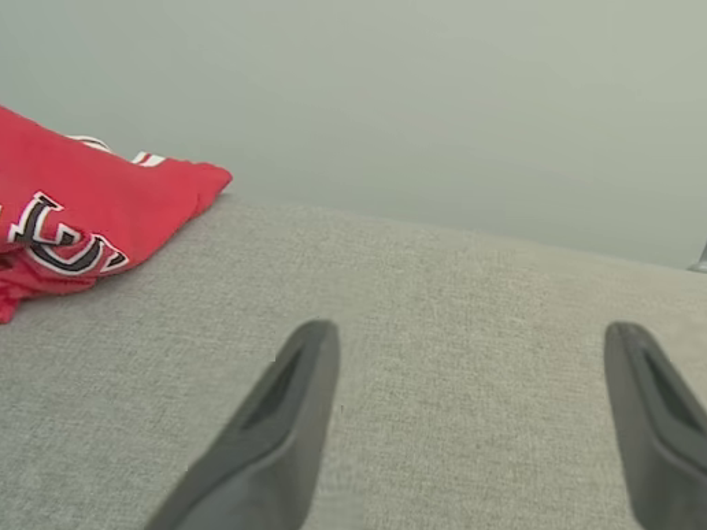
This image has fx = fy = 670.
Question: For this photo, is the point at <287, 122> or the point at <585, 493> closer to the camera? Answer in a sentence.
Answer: Pretty sure it's the point at <585, 493>.

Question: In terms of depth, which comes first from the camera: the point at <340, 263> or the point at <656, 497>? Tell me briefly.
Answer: Going with the point at <656, 497>.

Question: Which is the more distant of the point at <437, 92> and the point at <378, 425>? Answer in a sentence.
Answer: The point at <437, 92> is farther.

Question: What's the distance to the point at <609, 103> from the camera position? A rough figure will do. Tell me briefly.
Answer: 67 cm, roughly.

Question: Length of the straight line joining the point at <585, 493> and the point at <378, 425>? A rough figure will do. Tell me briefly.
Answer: ~9 cm

